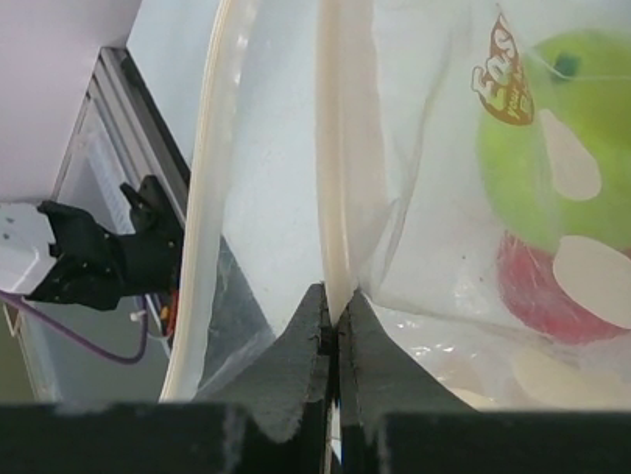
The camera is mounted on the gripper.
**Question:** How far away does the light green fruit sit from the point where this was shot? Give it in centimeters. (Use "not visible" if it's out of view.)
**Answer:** 29.6 centimeters or so.

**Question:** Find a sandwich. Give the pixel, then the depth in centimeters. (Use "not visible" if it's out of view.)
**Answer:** not visible

